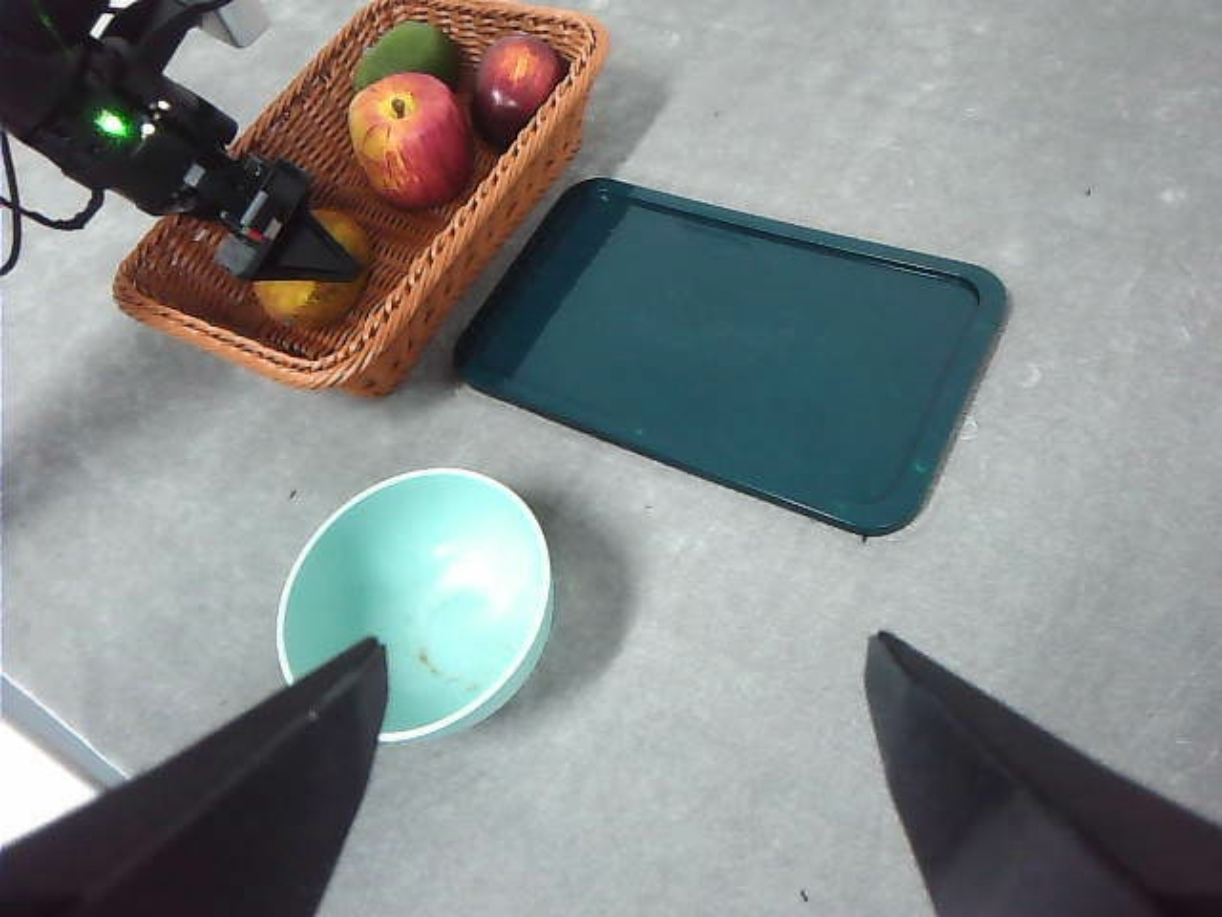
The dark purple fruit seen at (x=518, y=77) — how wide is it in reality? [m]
0.060
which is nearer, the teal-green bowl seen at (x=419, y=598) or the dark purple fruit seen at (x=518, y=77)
teal-green bowl
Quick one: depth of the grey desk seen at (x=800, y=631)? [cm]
37.8
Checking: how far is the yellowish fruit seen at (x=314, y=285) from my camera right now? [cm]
48.5
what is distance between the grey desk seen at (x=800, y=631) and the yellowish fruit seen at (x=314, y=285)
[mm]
324
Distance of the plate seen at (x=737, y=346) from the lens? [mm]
456
